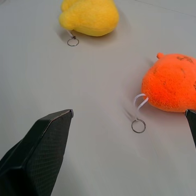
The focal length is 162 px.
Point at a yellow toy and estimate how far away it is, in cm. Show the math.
Location: (89, 16)
Opposite edges: (59, 18), (119, 18)
Span in pixels = 119 - 59 = 60 px
Physical span ≈ 9.3 cm
Distance from the camera = focal length · physical span / span in pixels = 162 · 9.3 / 60 = 25.1 cm
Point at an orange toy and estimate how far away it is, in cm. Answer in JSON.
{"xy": [177, 84], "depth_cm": 17.3}
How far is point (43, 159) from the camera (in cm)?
6.4
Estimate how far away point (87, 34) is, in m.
0.26
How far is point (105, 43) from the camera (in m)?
0.28
